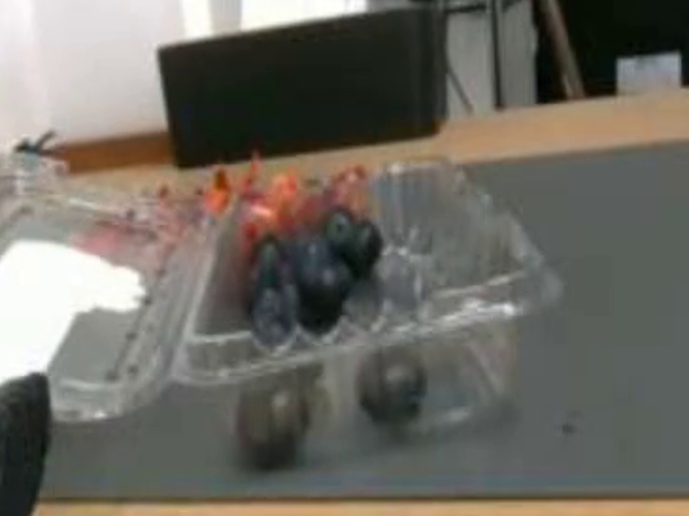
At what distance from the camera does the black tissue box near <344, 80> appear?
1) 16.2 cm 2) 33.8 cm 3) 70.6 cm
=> 3)
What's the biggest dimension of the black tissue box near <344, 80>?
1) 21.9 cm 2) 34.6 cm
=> 1)
